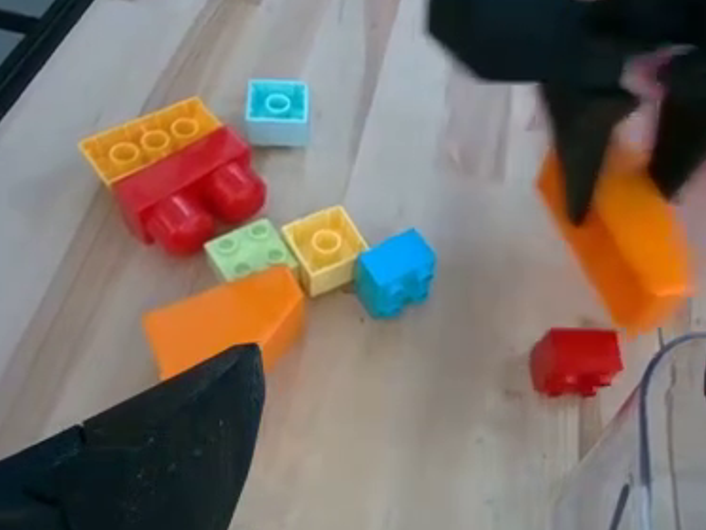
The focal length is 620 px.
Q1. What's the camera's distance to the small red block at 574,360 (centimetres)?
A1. around 25.9 cm

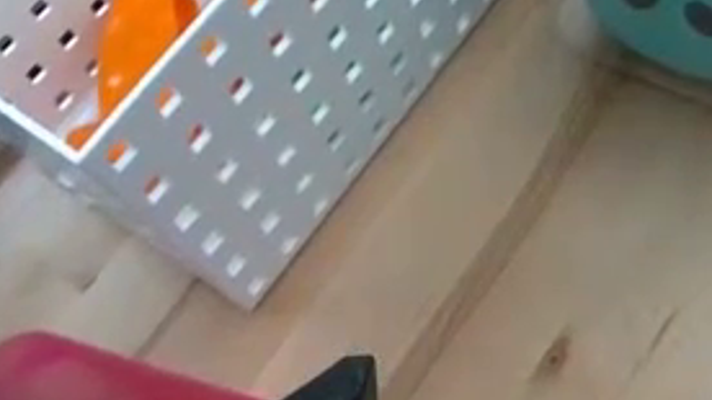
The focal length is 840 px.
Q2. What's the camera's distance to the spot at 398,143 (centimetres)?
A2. around 35.3 cm

